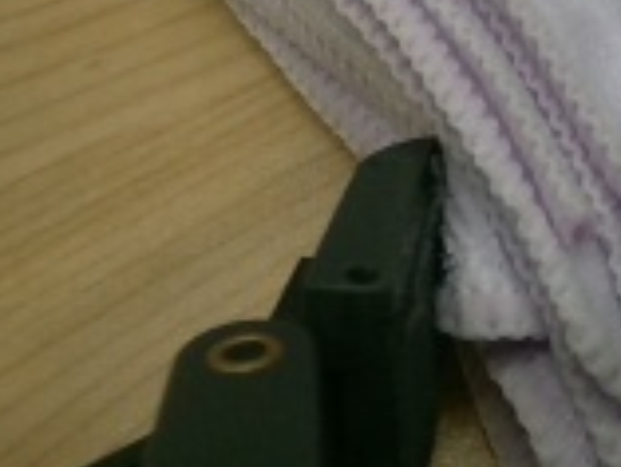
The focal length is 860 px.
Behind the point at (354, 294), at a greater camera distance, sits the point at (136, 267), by 5 cm.
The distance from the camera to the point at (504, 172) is 8 cm.
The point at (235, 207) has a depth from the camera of 12 cm.
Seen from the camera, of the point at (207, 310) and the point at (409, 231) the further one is the point at (207, 310).
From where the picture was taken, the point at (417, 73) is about 9 cm away.
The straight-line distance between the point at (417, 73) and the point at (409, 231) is 2 cm.
